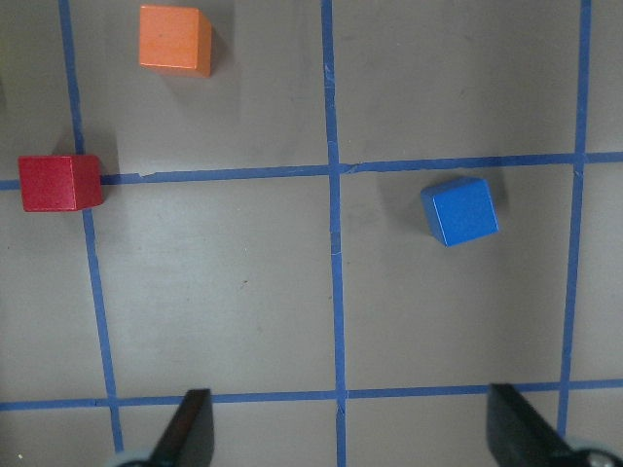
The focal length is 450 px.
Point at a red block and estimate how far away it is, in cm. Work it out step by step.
Pixel: (56, 182)
Opposite edges: (60, 156), (61, 210)
Apparent span = sqrt((61 - 60)^2 + (210 - 156)^2) = 54 px
Actual span: about 4.8 cm
Distance from the camera = focal length * actual span / apparent span = 450 * 4.8 / 54 = 40.0 cm
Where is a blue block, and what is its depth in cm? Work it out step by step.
Pixel: (459, 209)
Opposite edges: (428, 220), (492, 201)
Apparent span = sqrt((492 - 428)^2 + (220 - 201)^2) = 67 px
Actual span: about 5.8 cm
Distance from the camera = focal length * actual span / apparent span = 450 * 5.8 / 67 = 39.0 cm
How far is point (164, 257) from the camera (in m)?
0.46
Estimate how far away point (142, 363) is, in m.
0.48
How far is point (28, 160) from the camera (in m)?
0.39
